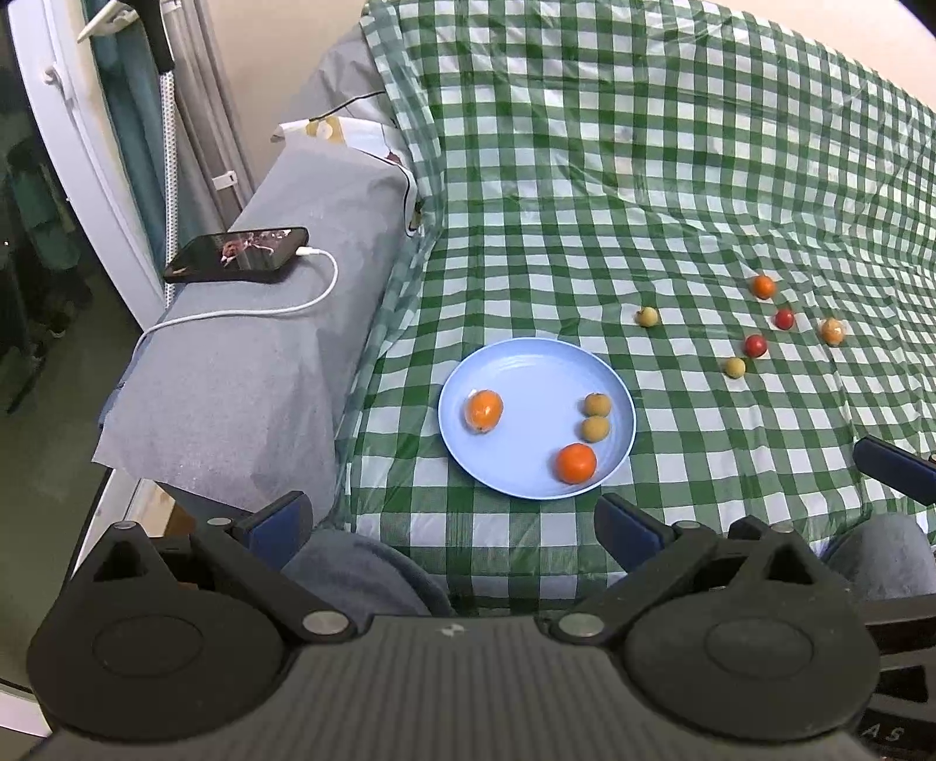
### what depth is the yellow fruit located at [596, 403] at
No need to be exact.
0.42m.

### At what distance from the camera does the phone appear? No need to be exact.
0.37m.

### Would you mind estimating how wide the blue plate is? No need to be exact.
0.19m.

### Please identify which of the green checked cloth and the large orange located at [577, 463] is nearest the camera.
The large orange.

